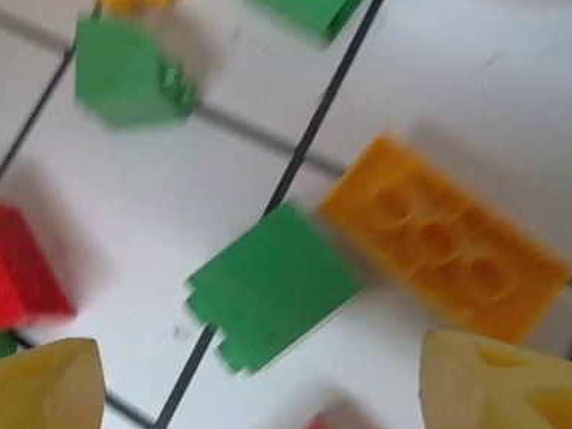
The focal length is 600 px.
> Straight-line check: does the yellow-orange brick seen at (437, 239) lie more than 2.3 inches from the fingertips? Return a boolean.
True
> Compared to the green brick seen at (278, 279), is the yellow-orange brick seen at (437, 239) more to the left or to the right in this photo?
right
> Does moving the gripper forward 1 inch result in the fingertips passing the green brick seen at (278, 279)? Return a boolean.
False
